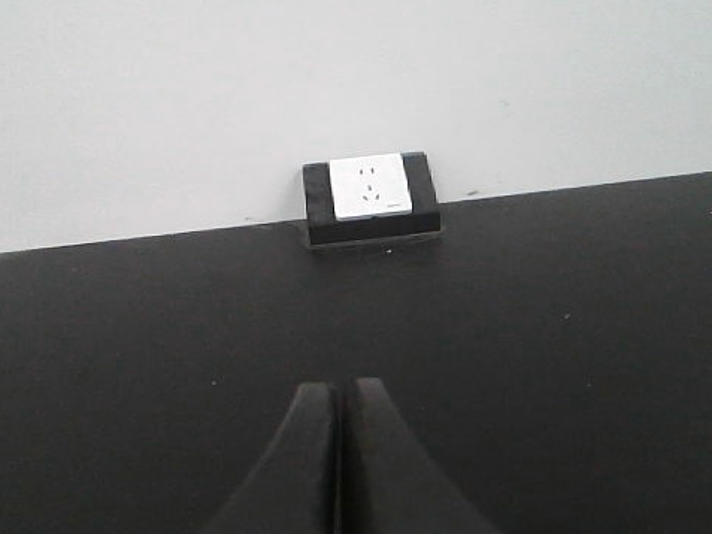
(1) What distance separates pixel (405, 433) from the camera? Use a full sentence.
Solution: The distance from the camera to pixel (405, 433) comes out to 9.5 centimetres.
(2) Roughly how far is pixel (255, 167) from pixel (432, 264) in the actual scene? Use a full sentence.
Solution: Pixel (432, 264) lies at a distance from pixel (255, 167) of about 25.3 centimetres.
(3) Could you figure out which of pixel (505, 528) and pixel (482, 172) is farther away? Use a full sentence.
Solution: As for pixel (505, 528) and pixel (482, 172), the farther away is pixel (482, 172).
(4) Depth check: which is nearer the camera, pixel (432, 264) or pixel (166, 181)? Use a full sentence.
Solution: Of pixel (432, 264) and pixel (166, 181), the camera is closer to pixel (432, 264).
